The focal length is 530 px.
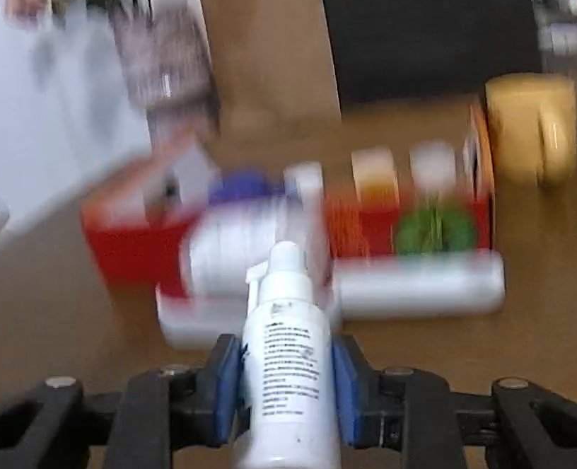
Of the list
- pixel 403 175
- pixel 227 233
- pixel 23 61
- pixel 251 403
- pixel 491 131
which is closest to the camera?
pixel 251 403

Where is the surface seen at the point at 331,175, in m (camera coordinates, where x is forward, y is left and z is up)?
(0.571, -0.047, 0.064)

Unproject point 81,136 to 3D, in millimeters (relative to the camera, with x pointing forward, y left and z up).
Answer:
(988, 415, 194)

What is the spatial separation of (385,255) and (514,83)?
33.8 cm

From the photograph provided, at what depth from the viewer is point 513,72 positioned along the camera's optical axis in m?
0.548

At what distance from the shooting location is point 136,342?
1.201ft

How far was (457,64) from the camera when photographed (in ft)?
1.872

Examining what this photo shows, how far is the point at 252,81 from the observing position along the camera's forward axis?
0.730m

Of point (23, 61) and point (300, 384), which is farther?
point (23, 61)

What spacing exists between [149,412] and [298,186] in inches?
18.29

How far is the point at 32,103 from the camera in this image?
0.995 meters

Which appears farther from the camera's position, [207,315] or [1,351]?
[1,351]

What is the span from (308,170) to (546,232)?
0.276m

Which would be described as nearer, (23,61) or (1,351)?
(1,351)

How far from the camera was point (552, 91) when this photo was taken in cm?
48.4

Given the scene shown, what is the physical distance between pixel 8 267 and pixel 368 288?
1.443 feet

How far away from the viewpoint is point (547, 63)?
532 mm

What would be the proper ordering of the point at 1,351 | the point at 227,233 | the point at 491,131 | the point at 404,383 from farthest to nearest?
1. the point at 491,131
2. the point at 1,351
3. the point at 227,233
4. the point at 404,383

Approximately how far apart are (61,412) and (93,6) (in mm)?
773

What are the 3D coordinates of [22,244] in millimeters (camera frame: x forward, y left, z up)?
(617, 342, -14)

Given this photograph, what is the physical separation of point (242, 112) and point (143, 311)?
433 mm

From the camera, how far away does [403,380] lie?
95 millimetres

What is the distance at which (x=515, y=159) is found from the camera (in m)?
0.478
